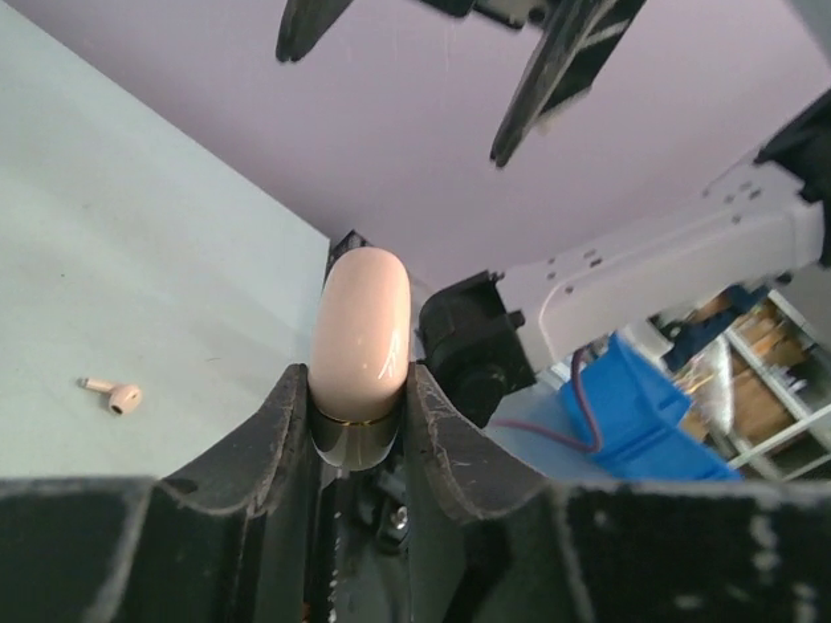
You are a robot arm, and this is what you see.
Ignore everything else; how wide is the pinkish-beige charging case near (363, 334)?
0.021 m or so.
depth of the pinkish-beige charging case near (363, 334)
0.122 m, roughly.
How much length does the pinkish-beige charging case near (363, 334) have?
Roughly 0.053 m at its longest.
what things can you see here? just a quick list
gripper fingers, a glossy case, an earbud, a white table, robot arm parts, a blue bin, shelving
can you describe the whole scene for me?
a dark gripper is pinching a glossy, pale pinkish rounded case above a white table, where a small earbud is lying. another robot arm with white and black parts reaches in from the right. behind it, blurry, are a blue bin and some shelves with brown boxes.
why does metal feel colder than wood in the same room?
metal conducts heat away from your skin faster than wood does, so it feels colder.
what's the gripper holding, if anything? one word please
case
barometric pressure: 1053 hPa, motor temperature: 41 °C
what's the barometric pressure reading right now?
the barometric pressure is 1053 hPa.
